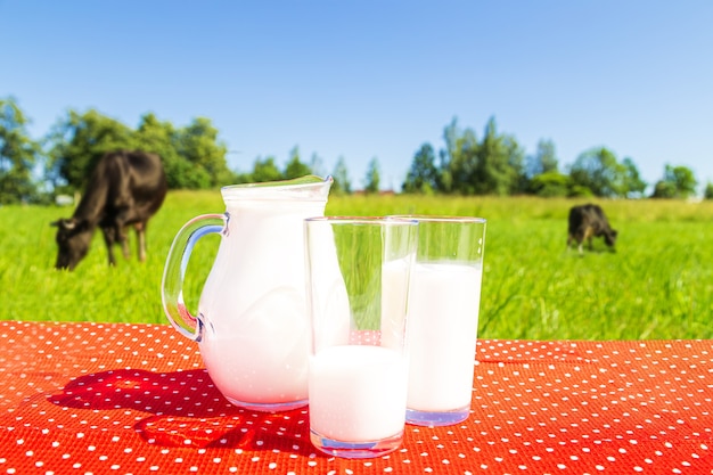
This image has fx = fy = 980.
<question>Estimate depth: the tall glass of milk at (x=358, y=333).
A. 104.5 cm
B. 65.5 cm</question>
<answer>B. 65.5 cm</answer>
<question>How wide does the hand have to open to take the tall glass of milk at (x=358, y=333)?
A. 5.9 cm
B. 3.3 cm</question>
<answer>A. 5.9 cm</answer>
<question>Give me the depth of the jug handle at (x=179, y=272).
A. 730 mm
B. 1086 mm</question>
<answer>A. 730 mm</answer>
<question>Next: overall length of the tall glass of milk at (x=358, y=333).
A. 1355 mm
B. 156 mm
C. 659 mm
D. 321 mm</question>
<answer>B. 156 mm</answer>
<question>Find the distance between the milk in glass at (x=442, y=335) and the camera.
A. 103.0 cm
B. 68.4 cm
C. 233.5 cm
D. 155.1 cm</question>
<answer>B. 68.4 cm</answer>
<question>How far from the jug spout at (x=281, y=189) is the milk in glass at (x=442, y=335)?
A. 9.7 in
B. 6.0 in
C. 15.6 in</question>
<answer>B. 6.0 in</answer>
